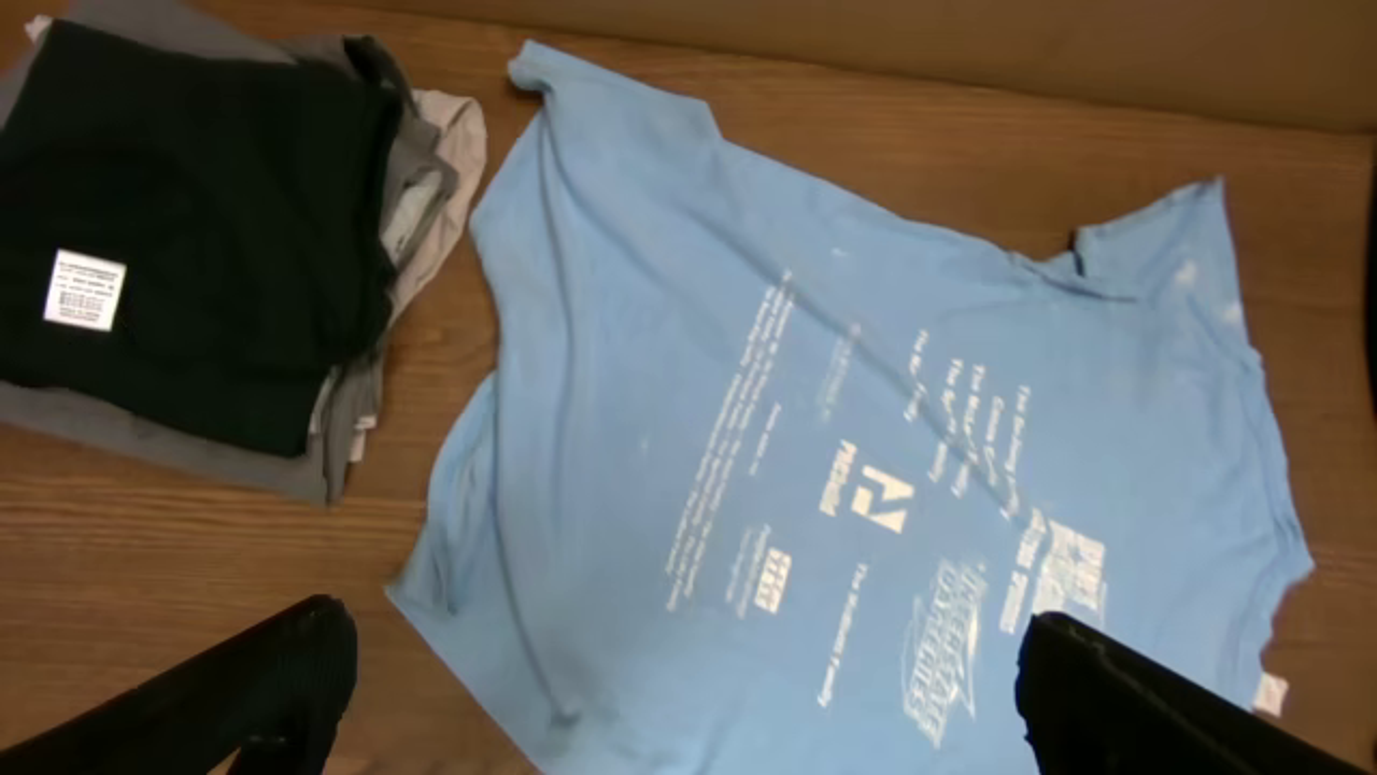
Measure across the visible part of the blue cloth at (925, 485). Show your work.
Real span ≈ 65.9 cm
Endpoints: (476, 394), (1311, 564)
Span in pixels = √((1311 − 476)² + (564 − 394)²) = 852 px
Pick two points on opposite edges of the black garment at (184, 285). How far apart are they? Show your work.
Real span ≈ 20.2 cm
Endpoints: (162, 422), (222, 61)
Span in pixels = √((222 − 162)² + (422 − 61)²) = 366 px
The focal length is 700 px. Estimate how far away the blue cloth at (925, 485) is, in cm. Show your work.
Depth = focal length × real span / span in pixels = 700 × 65.9 / 852 = 54.1 cm
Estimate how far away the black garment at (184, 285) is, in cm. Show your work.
Depth = focal length × real span / span in pixels = 700 × 20.2 / 366 = 38.6 cm
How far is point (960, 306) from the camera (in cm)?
55.7
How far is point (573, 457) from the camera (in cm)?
49.2
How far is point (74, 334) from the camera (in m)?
0.341
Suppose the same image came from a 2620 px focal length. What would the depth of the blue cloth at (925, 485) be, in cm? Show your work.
Depth = focal length × real span / span in pixels = 2620 × 65.9 / 852 = 202.7 cm
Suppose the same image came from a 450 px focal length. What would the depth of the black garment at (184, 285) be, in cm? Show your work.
Depth = focal length × real span / span in pixels = 450 × 20.2 / 366 = 24.8 cm
